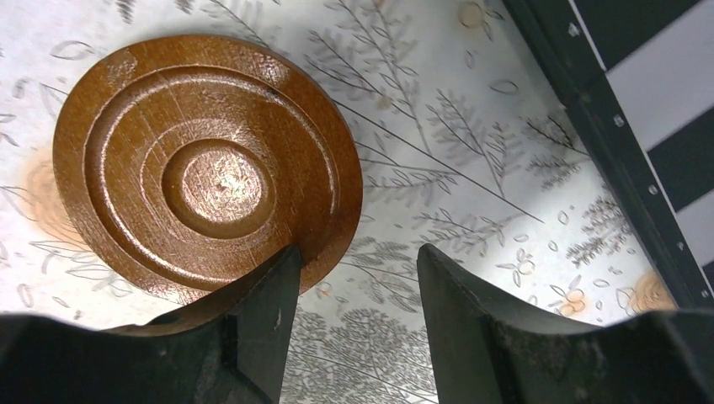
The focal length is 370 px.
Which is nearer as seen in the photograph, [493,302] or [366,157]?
[493,302]

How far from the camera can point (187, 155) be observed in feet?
0.44

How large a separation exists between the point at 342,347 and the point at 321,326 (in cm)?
1.8

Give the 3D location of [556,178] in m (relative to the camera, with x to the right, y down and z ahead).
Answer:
(0.085, -0.012, 0.157)

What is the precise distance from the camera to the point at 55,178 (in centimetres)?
13.2

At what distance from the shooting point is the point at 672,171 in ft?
0.45

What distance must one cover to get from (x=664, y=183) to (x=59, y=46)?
22.2cm

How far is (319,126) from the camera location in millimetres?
133

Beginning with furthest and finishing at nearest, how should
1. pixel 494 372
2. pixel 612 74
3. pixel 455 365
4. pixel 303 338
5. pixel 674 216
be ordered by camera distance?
1. pixel 303 338
2. pixel 674 216
3. pixel 612 74
4. pixel 455 365
5. pixel 494 372

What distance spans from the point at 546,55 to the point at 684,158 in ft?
0.24

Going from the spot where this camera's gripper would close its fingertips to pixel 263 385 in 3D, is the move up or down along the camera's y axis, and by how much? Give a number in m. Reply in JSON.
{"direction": "down", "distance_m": 0.028}

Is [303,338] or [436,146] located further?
[303,338]

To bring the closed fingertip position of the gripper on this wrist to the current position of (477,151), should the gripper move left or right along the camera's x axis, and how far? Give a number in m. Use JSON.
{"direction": "right", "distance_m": 0.049}

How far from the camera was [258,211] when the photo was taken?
0.481 ft

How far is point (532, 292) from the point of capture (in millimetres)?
184

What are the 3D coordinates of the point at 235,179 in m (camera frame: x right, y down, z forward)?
(-0.049, -0.010, 0.141)

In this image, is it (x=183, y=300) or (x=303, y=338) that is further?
(x=303, y=338)

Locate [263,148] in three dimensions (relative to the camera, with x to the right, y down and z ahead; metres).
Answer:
(-0.036, -0.022, 0.136)

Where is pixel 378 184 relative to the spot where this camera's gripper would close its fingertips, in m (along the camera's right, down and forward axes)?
(0.008, -0.027, 0.001)

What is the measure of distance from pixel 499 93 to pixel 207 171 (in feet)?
0.38

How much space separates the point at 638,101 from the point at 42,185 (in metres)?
0.22

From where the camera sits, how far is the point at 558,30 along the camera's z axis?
112 mm

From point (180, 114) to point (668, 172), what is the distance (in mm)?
183

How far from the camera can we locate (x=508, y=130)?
0.477ft

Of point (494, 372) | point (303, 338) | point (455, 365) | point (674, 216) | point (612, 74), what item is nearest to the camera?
point (494, 372)

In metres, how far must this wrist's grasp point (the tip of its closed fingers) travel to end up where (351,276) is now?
0.03

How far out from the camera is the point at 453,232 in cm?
16.4
